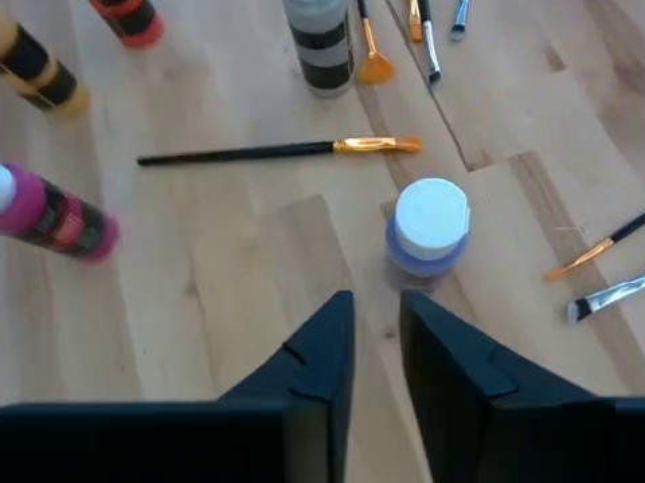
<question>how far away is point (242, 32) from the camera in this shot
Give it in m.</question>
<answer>0.310 meters.</answer>
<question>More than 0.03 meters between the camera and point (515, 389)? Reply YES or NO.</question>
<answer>YES.</answer>
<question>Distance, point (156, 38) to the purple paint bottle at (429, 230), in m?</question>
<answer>0.269 meters.</answer>
